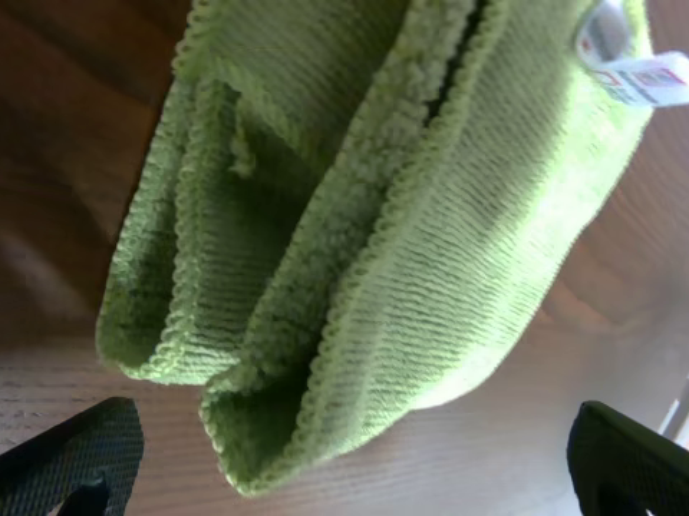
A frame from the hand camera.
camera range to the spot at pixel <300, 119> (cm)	9
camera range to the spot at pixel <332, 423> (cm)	8
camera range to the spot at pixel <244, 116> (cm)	9
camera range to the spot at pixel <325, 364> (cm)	8
